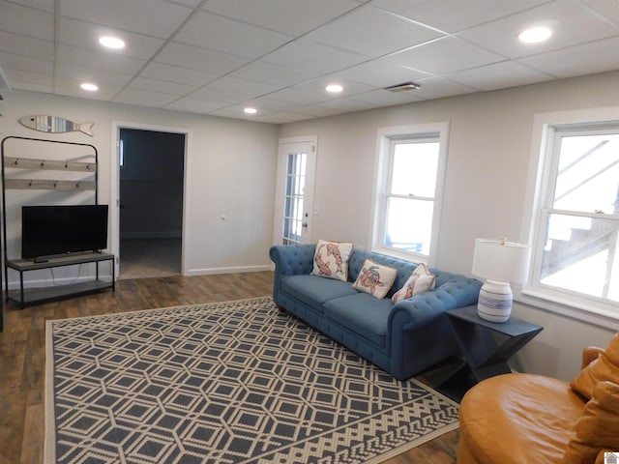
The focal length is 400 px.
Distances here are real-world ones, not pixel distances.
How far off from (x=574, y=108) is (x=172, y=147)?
27.2 feet

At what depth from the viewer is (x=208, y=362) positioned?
3.23m

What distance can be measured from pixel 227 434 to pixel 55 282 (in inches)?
155

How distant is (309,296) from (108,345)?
1.83 meters

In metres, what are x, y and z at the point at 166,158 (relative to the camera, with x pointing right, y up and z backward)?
(-3.33, 1.73, -9.26)

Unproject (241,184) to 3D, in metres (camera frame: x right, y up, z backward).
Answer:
(-1.08, 0.76, -6.29)

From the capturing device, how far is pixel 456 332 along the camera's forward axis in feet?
9.74

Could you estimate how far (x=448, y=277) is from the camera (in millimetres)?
3533

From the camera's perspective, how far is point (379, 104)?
14.2ft

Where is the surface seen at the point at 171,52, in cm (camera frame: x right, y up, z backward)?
(-100, 131, -289)

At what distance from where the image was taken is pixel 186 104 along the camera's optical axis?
503cm

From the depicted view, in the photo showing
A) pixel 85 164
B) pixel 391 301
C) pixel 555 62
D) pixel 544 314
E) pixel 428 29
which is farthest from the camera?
pixel 85 164

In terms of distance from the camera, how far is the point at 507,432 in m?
1.76

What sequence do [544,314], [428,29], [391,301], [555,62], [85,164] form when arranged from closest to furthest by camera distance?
[428,29] < [555,62] < [544,314] < [391,301] < [85,164]

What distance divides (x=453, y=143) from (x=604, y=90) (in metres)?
1.22

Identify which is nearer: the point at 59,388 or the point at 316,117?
the point at 59,388

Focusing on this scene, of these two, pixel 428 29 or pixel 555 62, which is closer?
pixel 428 29

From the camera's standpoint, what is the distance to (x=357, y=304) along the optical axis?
3.57 metres

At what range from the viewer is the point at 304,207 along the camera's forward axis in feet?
19.4

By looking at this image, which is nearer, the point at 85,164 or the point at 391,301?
the point at 391,301

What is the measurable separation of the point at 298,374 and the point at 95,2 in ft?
9.02

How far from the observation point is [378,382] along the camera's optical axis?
3.05 metres

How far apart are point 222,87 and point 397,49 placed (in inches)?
79.7
